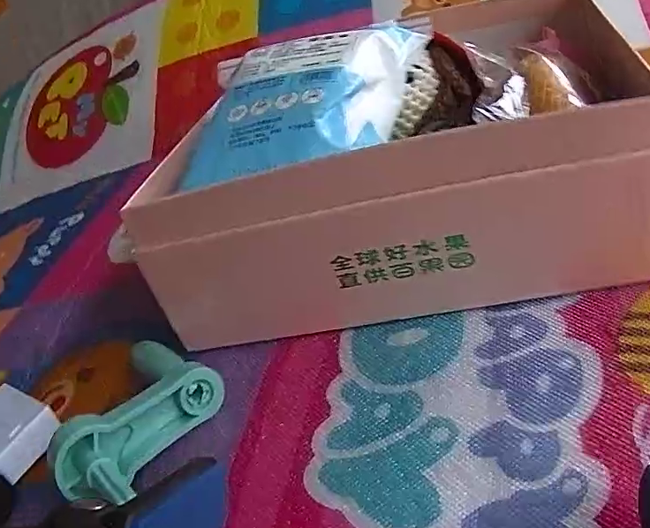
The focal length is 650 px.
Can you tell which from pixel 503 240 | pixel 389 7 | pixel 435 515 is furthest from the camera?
pixel 389 7

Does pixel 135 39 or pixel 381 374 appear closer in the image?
pixel 381 374

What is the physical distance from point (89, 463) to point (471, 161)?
0.154 m

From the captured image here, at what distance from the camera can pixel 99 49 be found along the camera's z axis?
0.600 meters

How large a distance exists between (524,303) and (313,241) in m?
0.076

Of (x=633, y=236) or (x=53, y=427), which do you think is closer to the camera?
(x=633, y=236)

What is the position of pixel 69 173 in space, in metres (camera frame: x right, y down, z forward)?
(-0.234, -0.083, 0.565)

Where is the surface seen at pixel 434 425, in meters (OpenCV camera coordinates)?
(0.032, 0.048, 0.191)

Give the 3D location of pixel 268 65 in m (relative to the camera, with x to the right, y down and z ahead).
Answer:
(-0.024, -0.080, 0.258)

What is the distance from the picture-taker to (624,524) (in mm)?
139

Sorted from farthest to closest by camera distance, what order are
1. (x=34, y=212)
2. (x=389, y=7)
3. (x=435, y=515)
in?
1. (x=34, y=212)
2. (x=389, y=7)
3. (x=435, y=515)

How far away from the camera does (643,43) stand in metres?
0.391

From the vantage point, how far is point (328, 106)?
0.756 ft

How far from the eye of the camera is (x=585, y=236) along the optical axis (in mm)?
202

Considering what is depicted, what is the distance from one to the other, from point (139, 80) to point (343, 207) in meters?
0.413

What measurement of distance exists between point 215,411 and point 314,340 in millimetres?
46

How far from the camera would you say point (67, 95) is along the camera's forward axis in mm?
594

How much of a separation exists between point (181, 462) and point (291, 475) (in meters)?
0.045

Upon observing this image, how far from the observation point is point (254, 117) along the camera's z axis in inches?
9.35

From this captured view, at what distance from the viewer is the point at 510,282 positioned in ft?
0.712

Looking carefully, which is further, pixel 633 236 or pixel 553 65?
pixel 553 65

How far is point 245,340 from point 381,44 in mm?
129

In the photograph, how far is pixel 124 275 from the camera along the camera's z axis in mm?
355
